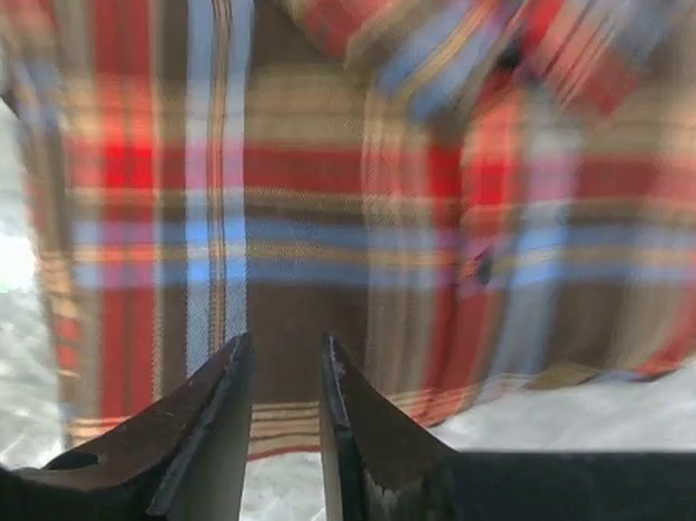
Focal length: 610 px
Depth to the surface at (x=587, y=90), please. I'd say 21.7 centimetres.
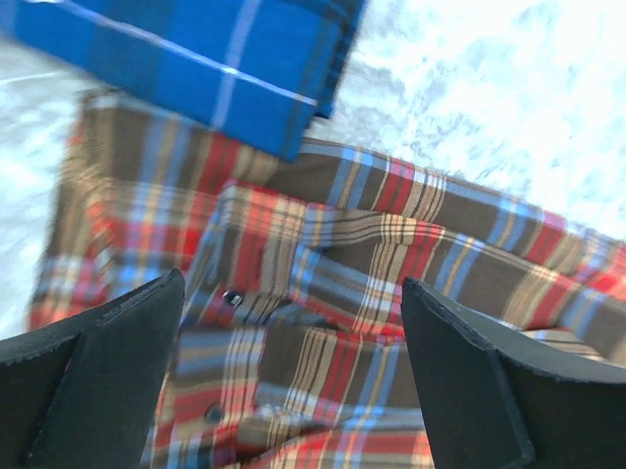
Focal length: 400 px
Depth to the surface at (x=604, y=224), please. I'd say 32.9 centimetres.
